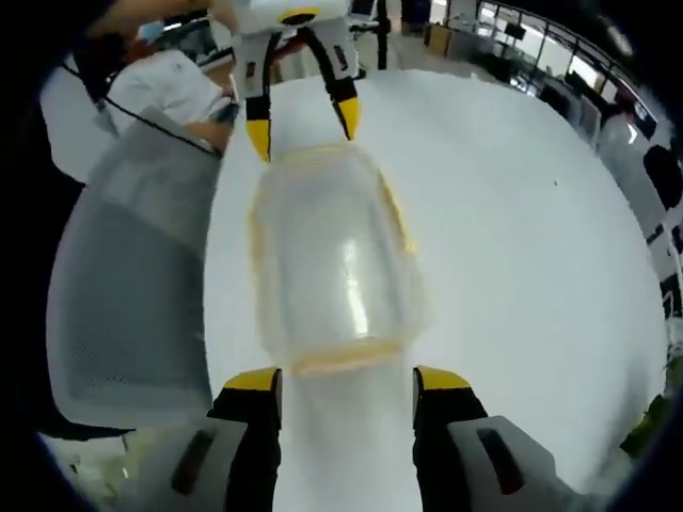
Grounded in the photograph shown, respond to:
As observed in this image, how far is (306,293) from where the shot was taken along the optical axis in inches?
8.62

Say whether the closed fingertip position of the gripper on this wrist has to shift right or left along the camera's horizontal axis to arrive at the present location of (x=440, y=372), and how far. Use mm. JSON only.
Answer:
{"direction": "right", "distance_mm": 34}

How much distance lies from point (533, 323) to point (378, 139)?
0.330 metres

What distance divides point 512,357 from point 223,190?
0.426 meters

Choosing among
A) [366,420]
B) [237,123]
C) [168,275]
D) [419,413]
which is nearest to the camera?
[419,413]

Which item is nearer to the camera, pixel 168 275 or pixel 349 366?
pixel 349 366

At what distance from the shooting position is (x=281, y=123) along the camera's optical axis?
0.350 metres

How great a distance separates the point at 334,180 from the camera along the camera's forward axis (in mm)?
276

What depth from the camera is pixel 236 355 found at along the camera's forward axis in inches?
7.78

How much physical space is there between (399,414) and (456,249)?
17.8 cm

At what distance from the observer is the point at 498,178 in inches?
10.60

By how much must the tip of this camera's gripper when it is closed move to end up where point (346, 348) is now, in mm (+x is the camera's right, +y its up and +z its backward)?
(-10, -22, -68)

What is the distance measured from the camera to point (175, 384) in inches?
6.20

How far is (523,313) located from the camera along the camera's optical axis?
190 millimetres

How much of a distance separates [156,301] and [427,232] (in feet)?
1.041

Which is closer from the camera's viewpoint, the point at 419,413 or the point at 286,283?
the point at 419,413

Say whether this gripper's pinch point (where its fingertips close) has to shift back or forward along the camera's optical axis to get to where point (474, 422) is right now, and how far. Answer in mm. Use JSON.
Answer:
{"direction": "back", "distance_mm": 76}

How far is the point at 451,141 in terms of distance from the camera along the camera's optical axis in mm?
305

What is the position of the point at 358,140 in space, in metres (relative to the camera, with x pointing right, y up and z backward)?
(0.020, 0.187, -0.310)

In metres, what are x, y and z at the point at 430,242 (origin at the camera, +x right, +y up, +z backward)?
(0.092, 0.022, -0.232)

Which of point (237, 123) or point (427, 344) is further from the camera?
point (237, 123)

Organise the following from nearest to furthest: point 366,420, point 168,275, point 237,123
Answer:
1. point 366,420
2. point 168,275
3. point 237,123

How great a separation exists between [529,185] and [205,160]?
0.575m

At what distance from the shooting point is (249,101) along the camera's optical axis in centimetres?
14.8

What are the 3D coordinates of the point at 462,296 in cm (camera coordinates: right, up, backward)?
(11.9, -3.4, -20.5)

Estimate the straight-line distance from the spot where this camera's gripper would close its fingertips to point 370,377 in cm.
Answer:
7.3
